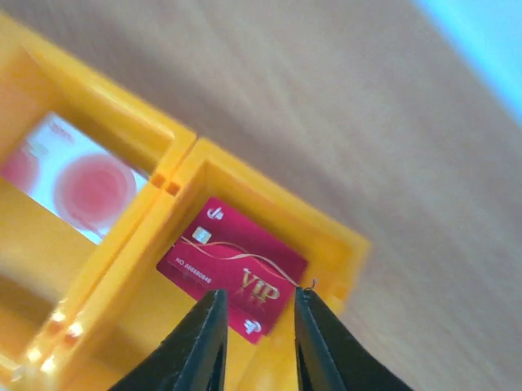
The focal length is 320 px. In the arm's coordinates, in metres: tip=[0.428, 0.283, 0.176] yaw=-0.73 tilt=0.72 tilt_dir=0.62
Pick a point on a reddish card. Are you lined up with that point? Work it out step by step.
Reddish card: at (223, 252)
Going straight down, the gripper lands at: (223, 286)
Offset right in the picture ~ -0.002 m
Offset up in the picture ~ 0.023 m
Picture right, in the arm's axes = (cos(yaw), sin(yaw)) = (cos(-0.73), sin(-0.73)) = (0.745, -0.667)
Picture up, in the arm's axes = (-sin(yaw), cos(yaw)) = (0.667, 0.745)
Move = offset right * picture right + offset up * picture up = -0.002 * (0.745, -0.667) + 0.023 * (0.667, 0.745) = (0.014, 0.018) m
New position = tip + move = (0.428, 0.283) + (0.014, 0.018) = (0.442, 0.301) m
Distance to move = sqrt(0.014**2 + 0.018**2) = 0.023 m
Lined up (within 0.02 m)? 0.023 >= 0.02, so no
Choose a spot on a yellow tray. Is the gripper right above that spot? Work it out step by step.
Yellow tray: at (41, 341)
Going straight down, the gripper lands at: (223, 286)
Offset right in the picture ~ -0.091 m
Offset up in the picture ~ -0.023 m
Picture right, in the arm's axes = (cos(yaw), sin(yaw)) = (cos(-0.73), sin(-0.73)) = (0.745, -0.667)
Picture up, in the arm's axes = (-sin(yaw), cos(yaw)) = (0.667, 0.745)
Move = offset right * picture right + offset up * picture up = -0.091 * (0.745, -0.667) + (-0.023) * (0.667, 0.745) = (-0.083, 0.044) m
New position = tip + move = (0.428, 0.283) + (-0.083, 0.044) = (0.345, 0.327) m
Distance to move = sqrt((-0.083)**2 + 0.044**2) = 0.094 m
Lined up (within 0.02 m)? 0.094 >= 0.02, so no
